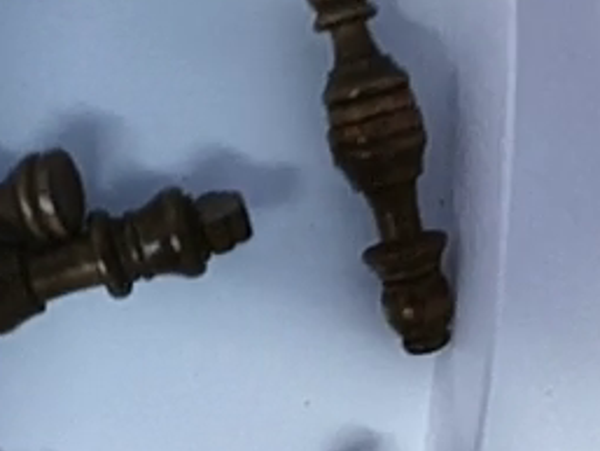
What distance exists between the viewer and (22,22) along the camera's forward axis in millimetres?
138

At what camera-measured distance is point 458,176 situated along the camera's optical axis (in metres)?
0.140

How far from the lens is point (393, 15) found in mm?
141

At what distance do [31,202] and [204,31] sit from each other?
0.044 m

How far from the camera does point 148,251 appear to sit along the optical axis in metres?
0.132

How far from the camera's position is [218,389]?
14.7cm

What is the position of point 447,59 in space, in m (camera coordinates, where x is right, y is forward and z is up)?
(0.027, 0.141, 0.030)

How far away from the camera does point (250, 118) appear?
0.143 metres

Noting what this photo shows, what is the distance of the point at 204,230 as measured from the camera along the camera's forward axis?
0.133 m

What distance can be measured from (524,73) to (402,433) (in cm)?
7.2

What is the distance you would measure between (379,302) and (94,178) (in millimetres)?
57

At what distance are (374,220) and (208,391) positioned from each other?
0.044 meters

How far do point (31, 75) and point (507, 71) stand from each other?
0.278 feet

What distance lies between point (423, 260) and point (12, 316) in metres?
0.072

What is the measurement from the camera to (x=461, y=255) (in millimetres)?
137

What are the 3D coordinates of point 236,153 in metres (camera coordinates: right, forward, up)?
(-0.011, 0.143, 0.013)

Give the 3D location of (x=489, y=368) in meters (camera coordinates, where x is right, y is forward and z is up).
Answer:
(0.030, 0.123, -0.023)

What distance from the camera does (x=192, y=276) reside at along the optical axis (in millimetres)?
137
